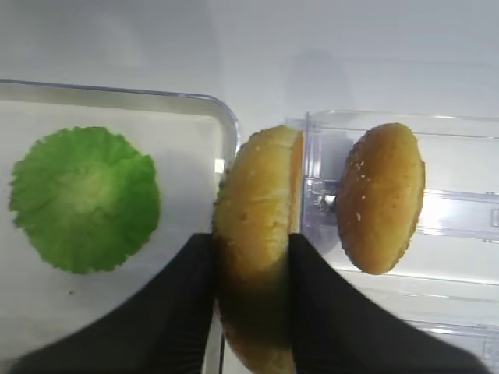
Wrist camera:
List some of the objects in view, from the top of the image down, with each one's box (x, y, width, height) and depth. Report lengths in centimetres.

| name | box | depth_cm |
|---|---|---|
| white tray | [0, 81, 239, 279] | 30.5 |
| clear plastic container | [290, 111, 209, 257] | 29.4 |
| green lettuce | [11, 127, 149, 146] | 30.5 |

